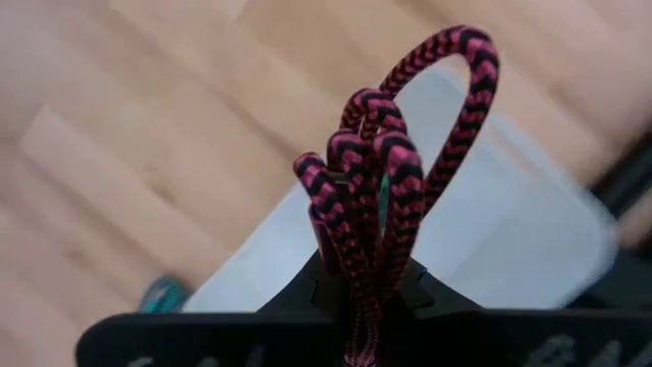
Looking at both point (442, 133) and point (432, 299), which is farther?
point (442, 133)

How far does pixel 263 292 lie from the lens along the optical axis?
0.844 feet

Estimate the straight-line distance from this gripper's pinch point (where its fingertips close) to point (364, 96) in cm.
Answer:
5.5

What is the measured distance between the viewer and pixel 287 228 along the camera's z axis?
0.25m

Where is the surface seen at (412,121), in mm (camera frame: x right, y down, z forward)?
(62, -44, 230)

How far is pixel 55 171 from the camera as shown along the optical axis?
0.846ft

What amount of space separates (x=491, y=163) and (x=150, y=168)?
0.25m

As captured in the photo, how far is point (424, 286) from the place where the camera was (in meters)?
0.07

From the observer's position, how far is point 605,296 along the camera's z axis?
0.602 feet

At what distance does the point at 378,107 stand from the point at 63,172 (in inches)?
11.31

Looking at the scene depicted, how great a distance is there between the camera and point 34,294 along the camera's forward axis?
0.903 ft

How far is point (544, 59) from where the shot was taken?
218 millimetres

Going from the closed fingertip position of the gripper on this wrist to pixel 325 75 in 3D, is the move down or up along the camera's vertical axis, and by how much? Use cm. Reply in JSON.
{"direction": "up", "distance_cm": 9.5}

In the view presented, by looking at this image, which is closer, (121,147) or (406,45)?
(406,45)

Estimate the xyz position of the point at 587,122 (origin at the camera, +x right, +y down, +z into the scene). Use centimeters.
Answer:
(17.8, -4.2, 22.1)

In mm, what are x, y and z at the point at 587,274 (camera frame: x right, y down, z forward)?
(163, 55, 203)

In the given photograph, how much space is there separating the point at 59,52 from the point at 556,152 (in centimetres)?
36.6

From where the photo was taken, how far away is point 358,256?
67mm

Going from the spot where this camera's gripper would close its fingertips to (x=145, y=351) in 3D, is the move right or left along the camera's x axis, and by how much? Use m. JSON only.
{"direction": "left", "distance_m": 0.030}

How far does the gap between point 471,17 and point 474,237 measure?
0.490ft

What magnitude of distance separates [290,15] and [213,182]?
0.432 ft

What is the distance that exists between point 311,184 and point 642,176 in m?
0.26

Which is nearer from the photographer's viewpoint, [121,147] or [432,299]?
[432,299]

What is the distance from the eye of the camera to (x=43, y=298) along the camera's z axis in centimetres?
27.5

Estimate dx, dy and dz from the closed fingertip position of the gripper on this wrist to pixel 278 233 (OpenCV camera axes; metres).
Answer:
(-0.044, 0.018, 0.141)
